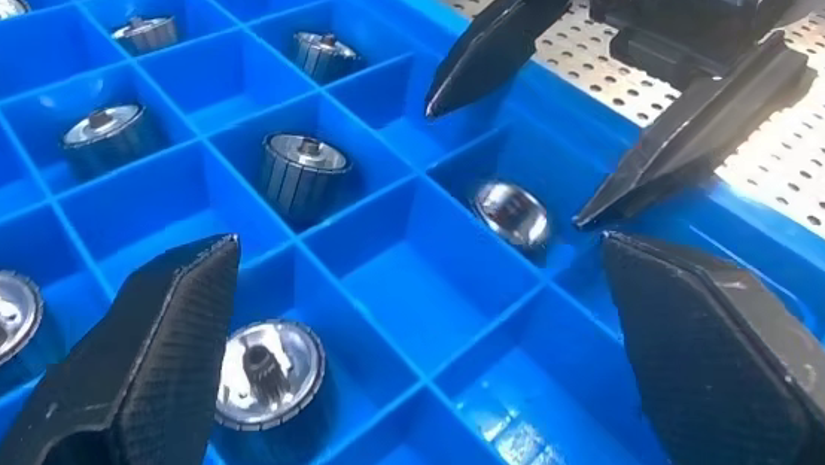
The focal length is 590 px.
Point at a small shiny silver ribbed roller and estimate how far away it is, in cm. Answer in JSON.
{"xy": [304, 170], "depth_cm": 21.9}
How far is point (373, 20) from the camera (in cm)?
27.3
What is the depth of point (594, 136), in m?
0.211
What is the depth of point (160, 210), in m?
0.213
